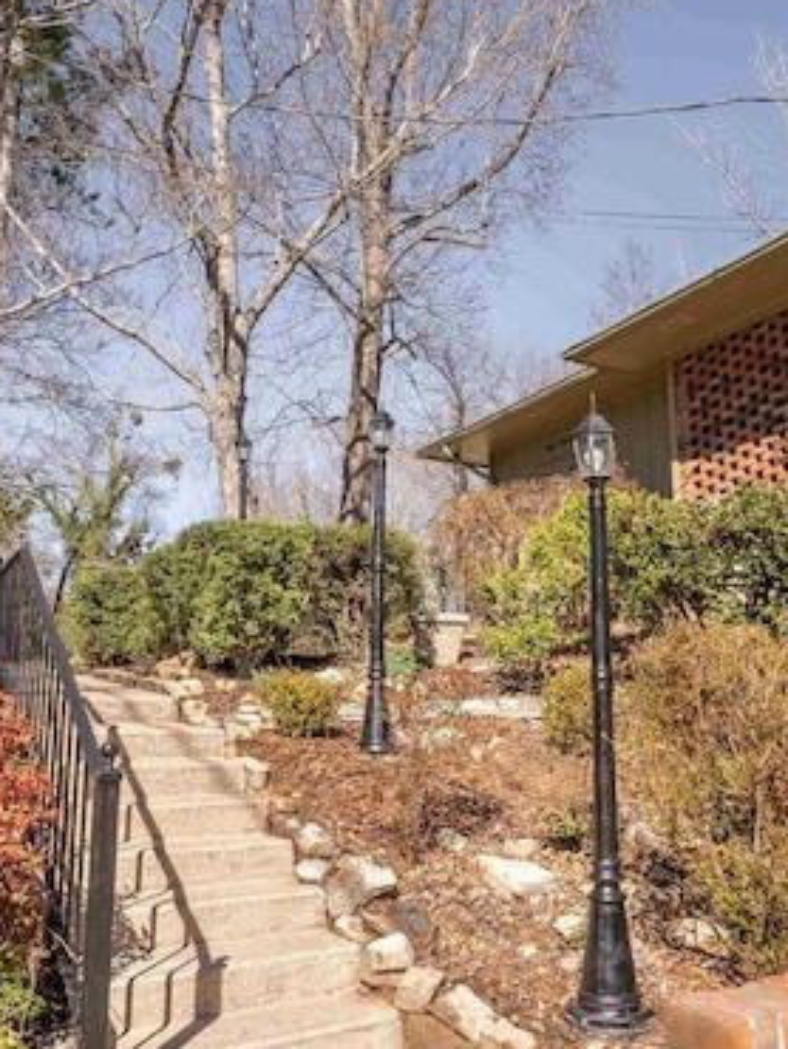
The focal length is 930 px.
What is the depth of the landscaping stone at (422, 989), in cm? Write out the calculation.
Opposite edges: (430, 967), (402, 1011)
Physical span: about 19.2 cm
Apparent span = sqrt((430 - 402)^2 + (1011 - 967)^2) = 52 px
Distance = focal length * physical span / apparent span = 930 * 19.2 / 52 = 343.4 cm
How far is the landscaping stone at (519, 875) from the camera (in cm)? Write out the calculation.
Opposite edges: (477, 866), (553, 878)
Physical span: about 34.7 cm
Apparent span = sqrt((553 - 477)^2 + (878 - 866)^2) = 77 px
Distance = focal length * physical span / apparent span = 930 * 34.7 / 77 = 419.1 cm
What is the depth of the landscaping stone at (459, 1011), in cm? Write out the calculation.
Opposite edges: (440, 992), (490, 1033)
Physical span: about 22.5 cm
Apparent span = sqrt((490 - 440)^2 + (1033 - 992)^2) = 65 px
Distance = focal length * physical span / apparent span = 930 * 22.5 / 65 = 321.9 cm
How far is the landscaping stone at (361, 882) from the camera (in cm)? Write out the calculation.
Opposite edges: (323, 886), (397, 886)
Physical span: about 31.6 cm
Apparent span = 397 - 323 = 74 px
Distance = focal length * physical span / apparent span = 930 * 31.6 / 74 = 397.1 cm
